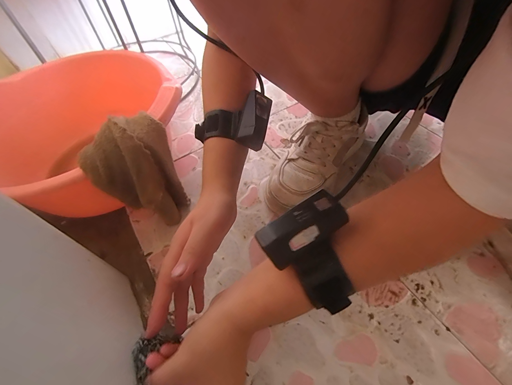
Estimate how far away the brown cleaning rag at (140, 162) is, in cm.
36.8
